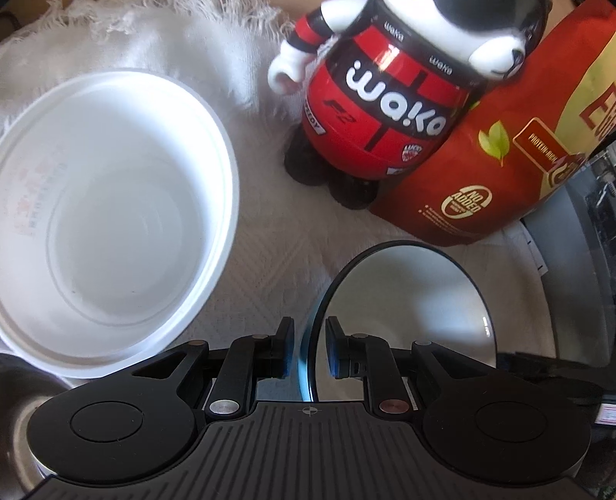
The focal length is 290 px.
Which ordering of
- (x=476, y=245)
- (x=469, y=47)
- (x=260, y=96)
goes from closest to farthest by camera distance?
(x=469, y=47)
(x=260, y=96)
(x=476, y=245)

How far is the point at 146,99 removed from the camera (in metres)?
0.111

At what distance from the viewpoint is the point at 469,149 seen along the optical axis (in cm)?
16.6

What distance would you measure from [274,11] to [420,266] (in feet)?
0.714

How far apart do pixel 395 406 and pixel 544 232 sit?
0.382m

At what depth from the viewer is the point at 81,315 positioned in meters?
0.141

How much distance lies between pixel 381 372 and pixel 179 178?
17.7 cm

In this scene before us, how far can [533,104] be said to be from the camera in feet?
0.362

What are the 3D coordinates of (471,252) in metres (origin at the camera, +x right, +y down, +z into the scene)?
(0.185, -0.003, 0.293)

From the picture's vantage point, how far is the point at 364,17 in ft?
0.367

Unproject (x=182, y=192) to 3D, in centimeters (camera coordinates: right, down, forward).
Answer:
(-8.8, -4.3, 18.3)

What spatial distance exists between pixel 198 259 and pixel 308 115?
0.396 feet

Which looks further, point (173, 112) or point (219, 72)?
point (219, 72)

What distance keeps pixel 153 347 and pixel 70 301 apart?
0.110 m

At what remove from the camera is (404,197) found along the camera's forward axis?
227 millimetres

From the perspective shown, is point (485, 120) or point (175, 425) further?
point (485, 120)

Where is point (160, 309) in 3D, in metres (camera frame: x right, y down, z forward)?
(-0.095, 0.035, 0.163)

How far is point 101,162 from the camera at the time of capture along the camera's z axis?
6.15 inches

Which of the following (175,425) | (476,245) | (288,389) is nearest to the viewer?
(175,425)

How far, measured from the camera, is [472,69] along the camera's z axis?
10.3 cm

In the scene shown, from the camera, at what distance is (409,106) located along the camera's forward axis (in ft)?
0.440

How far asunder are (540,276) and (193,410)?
40.4 centimetres

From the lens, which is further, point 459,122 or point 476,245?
point 476,245
